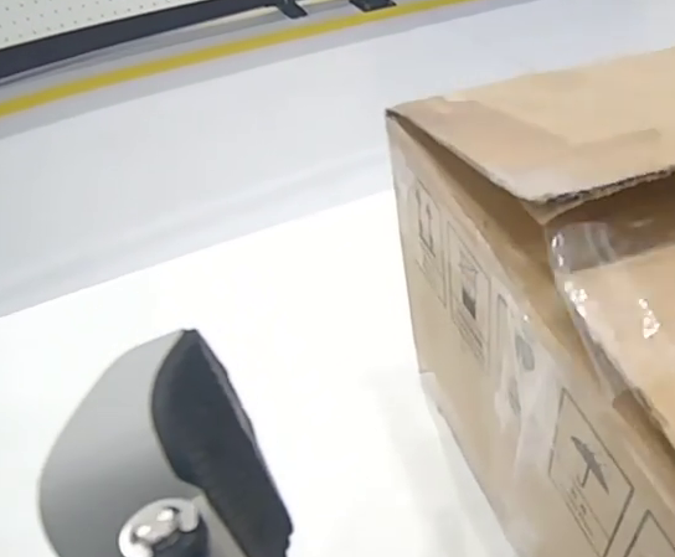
the point at [596, 481] distance to camera ... 139 millimeters
the point at [269, 289] camera range ... 417 millimeters
the point at [26, 8] vs the point at [34, 285] farther ... The point at [26, 8]
the point at [555, 233] z-depth ... 152 millimeters
the point at [438, 21] z distance from camera ... 2252 millimeters
